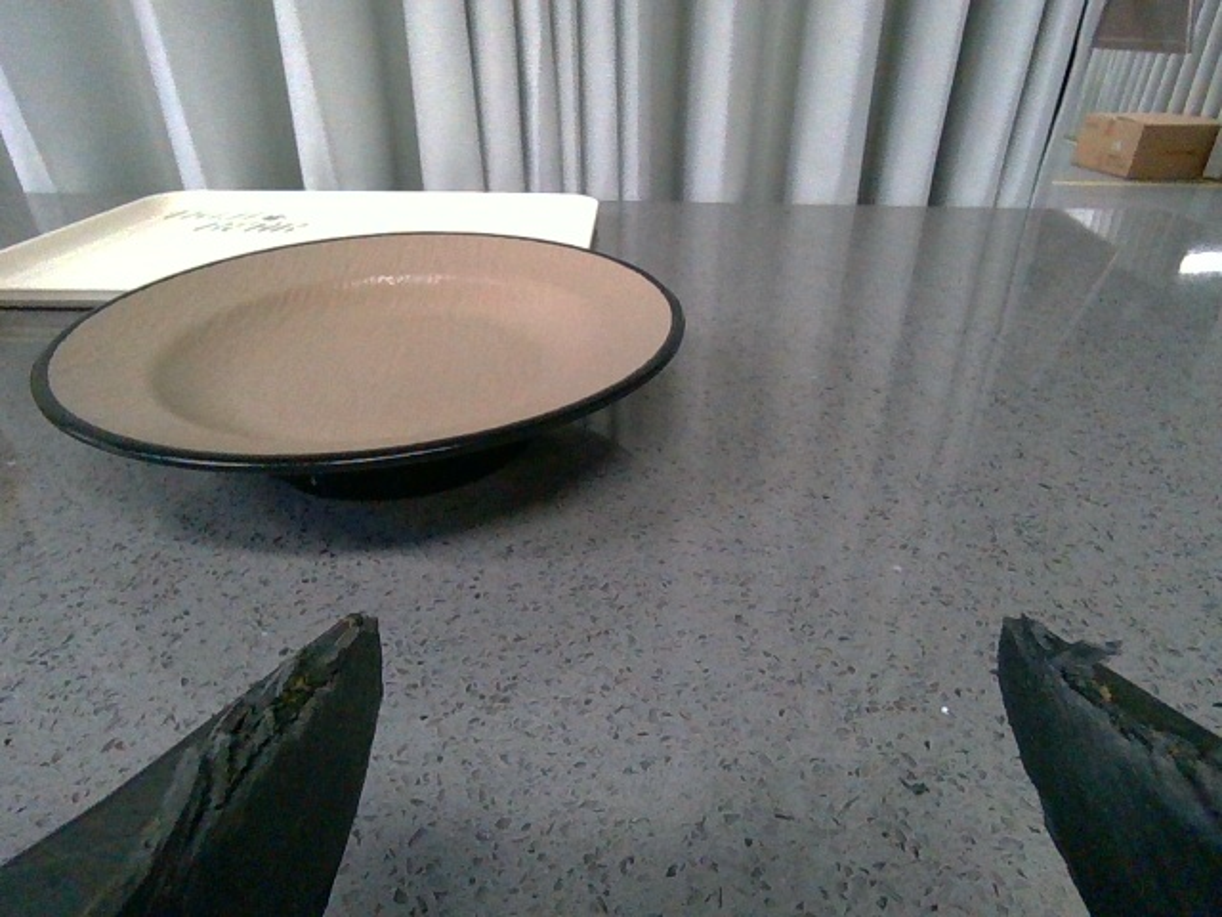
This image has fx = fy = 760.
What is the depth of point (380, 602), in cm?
21.6
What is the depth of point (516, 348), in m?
0.32
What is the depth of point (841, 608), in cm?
21.7
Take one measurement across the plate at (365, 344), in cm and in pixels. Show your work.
Actual size: about 20.6 cm
Edges: (31, 382), (677, 351)
Size in pixels = sqrt((677 - 31)^2 + (382 - 351)^2) = 647 px
